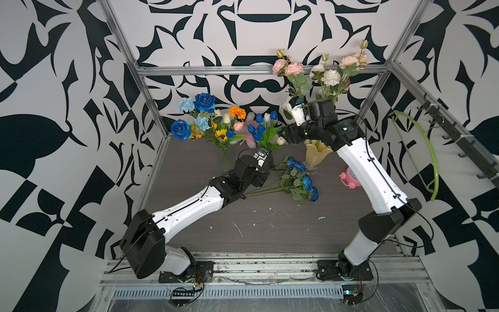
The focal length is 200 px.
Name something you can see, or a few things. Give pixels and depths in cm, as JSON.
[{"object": "blue rose", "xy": [292, 163], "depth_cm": 102.5}, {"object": "blue rose low", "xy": [314, 196], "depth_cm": 91.1}, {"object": "mixed sunflower bouquet", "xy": [198, 116], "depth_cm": 66.8}, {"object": "green curved hose", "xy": [435, 196], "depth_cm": 68.4}, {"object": "black hook rail", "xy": [459, 134], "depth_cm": 60.4}]
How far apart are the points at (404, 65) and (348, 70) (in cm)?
30.3
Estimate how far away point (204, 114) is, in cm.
66.6
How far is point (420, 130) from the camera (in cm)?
73.9
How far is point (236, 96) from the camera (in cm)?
108.1
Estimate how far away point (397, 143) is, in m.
0.90
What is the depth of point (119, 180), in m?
0.85
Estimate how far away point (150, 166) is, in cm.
110.6
